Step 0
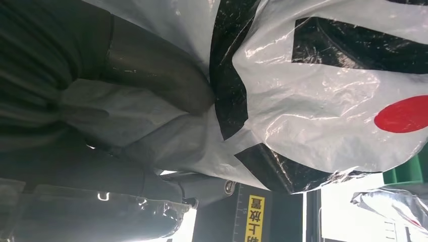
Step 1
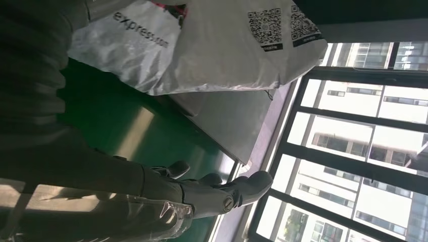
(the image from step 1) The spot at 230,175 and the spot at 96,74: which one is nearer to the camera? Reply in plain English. The nearer to the camera, of the spot at 230,175 and the spot at 96,74, is the spot at 96,74.
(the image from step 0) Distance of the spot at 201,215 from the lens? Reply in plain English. The camera sees the spot at 201,215 at a depth of 26.8 centimeters.
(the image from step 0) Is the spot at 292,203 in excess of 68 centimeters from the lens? No
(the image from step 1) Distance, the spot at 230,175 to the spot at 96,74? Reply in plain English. The straight-line distance between the spot at 230,175 and the spot at 96,74 is 49.2 centimeters.
